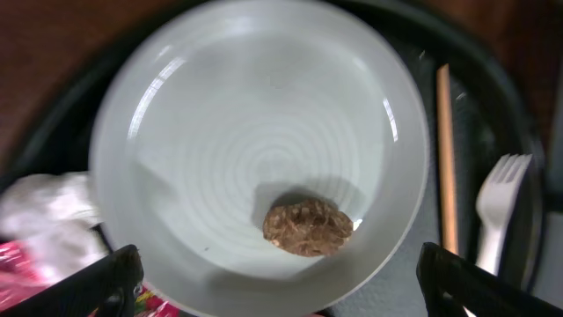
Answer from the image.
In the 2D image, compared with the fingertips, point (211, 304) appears lower.
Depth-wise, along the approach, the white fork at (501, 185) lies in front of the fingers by 107 millimeters.
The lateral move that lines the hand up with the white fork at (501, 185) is 161 millimeters to the right.
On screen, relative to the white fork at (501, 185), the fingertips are lower.
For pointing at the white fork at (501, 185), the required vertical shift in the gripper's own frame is down.
